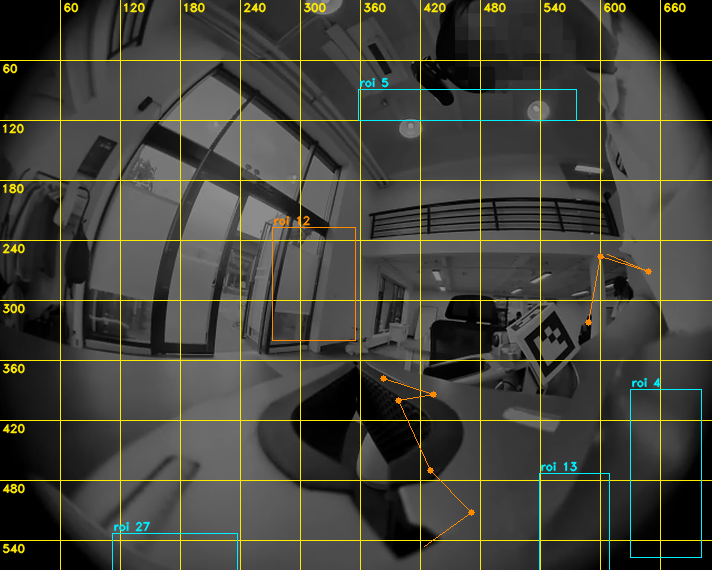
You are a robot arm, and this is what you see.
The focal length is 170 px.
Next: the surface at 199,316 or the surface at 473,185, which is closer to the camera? surface at 199,316
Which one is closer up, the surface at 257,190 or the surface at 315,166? surface at 257,190
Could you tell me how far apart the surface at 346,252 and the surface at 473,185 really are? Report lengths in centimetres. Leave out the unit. 335
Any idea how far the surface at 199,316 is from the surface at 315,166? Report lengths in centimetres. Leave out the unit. 345
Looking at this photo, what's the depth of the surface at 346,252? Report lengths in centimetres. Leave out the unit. 365
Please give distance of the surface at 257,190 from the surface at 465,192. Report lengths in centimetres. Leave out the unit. 417
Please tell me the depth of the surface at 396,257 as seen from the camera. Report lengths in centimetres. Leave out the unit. 415
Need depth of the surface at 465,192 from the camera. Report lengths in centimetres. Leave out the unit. 316
